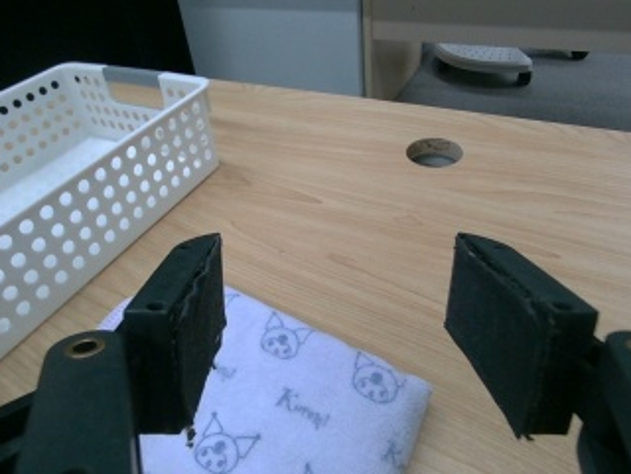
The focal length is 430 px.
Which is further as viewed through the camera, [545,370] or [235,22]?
[235,22]

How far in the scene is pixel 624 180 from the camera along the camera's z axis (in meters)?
0.336

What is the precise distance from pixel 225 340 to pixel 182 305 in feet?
0.536

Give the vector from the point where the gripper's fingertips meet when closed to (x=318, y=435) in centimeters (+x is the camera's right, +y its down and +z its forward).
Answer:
(-0.4, 8.1, 7.6)

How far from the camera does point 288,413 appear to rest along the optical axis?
0.197 m

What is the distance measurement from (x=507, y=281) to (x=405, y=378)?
0.138 meters

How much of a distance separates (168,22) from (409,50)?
927mm

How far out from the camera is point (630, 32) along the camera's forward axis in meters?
1.091

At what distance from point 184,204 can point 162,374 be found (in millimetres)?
319

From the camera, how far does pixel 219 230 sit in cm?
34.1

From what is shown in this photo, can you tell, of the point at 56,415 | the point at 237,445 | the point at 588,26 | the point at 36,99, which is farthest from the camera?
the point at 588,26

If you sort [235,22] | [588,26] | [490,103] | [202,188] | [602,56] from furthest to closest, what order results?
[602,56] → [490,103] → [235,22] → [588,26] → [202,188]

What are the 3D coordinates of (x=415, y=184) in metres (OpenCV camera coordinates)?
(0.082, -0.043, 0.358)

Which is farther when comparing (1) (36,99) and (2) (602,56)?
(2) (602,56)

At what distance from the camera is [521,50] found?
1804mm

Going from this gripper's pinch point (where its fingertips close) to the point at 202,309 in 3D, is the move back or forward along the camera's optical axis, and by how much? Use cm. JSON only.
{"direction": "back", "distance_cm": 3.1}

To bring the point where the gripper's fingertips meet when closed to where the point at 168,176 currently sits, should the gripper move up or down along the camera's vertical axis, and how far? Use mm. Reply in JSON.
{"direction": "up", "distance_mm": 56}

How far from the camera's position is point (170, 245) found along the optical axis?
0.331 metres

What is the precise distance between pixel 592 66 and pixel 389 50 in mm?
864

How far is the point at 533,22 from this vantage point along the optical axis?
117.1 centimetres

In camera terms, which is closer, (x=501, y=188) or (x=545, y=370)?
(x=545, y=370)

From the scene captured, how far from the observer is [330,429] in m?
0.190

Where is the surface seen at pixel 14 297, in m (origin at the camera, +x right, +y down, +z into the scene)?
(-0.188, 0.038, 0.259)

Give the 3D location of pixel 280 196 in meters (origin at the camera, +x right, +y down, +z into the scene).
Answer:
(-0.030, -0.034, 0.365)

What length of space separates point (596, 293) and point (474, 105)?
151.0cm

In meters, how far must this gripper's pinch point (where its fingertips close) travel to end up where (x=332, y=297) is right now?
0.169

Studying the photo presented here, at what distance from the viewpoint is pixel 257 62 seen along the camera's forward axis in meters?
1.557
